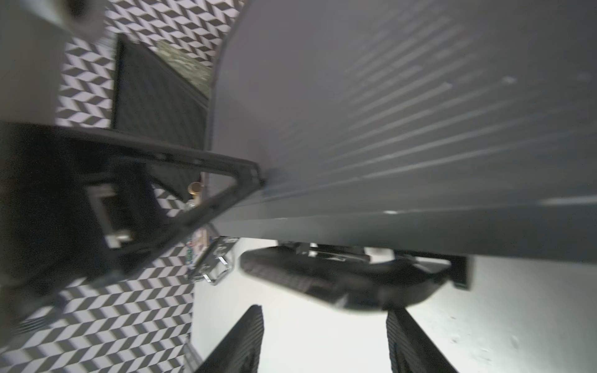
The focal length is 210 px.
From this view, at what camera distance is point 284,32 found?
143 millimetres

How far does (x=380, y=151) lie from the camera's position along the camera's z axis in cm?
7.7

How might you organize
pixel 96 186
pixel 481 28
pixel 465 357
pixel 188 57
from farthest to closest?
pixel 188 57
pixel 465 357
pixel 96 186
pixel 481 28

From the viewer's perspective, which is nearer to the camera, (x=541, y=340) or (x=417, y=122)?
(x=417, y=122)

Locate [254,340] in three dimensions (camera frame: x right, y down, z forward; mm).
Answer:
(-18, 55, 81)

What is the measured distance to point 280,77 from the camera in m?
0.136

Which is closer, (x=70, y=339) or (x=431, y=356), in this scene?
(x=431, y=356)

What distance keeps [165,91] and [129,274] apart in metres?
0.425

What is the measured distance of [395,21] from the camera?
0.083m

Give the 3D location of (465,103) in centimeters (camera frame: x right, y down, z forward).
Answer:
(4.7, -2.3, 6.0)

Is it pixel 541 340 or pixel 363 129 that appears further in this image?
pixel 541 340

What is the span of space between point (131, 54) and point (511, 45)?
1.697ft

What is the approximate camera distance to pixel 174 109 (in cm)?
42.8

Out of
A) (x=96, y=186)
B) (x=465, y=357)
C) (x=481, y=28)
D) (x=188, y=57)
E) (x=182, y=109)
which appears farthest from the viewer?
(x=188, y=57)

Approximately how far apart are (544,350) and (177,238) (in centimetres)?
19.6

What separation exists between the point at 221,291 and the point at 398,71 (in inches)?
17.33

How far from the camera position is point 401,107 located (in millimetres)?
74

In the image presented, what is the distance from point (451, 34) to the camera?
2.61 inches

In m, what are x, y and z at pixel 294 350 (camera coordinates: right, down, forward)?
(-0.008, 0.172, 0.239)

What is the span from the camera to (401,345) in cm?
7.3

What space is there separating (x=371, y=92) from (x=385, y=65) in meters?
0.010

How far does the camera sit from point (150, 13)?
472 mm

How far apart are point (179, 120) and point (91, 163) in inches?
16.10
